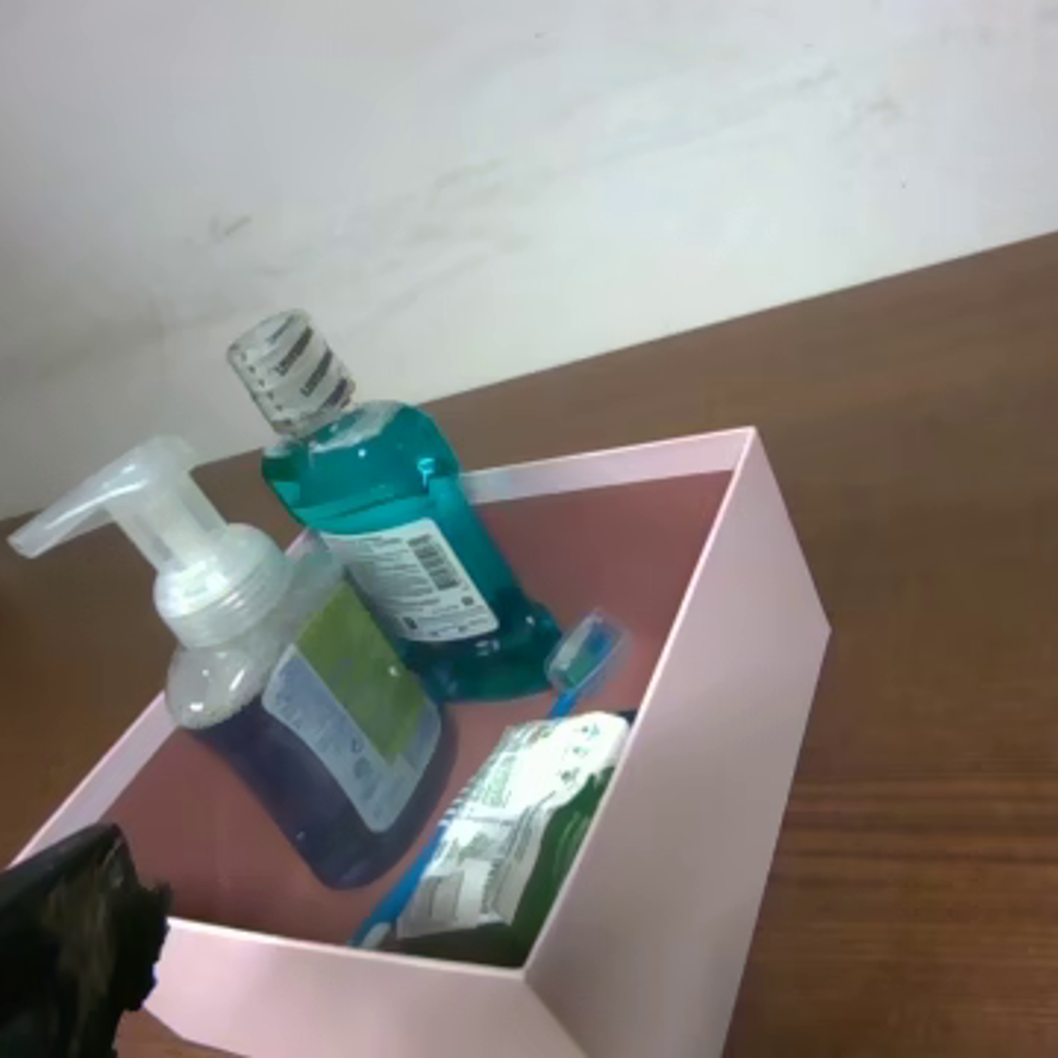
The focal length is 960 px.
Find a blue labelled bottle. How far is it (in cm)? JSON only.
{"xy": [360, 468], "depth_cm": 33.4}
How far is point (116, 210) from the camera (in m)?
0.71
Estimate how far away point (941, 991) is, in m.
0.24
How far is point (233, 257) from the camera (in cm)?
71.3
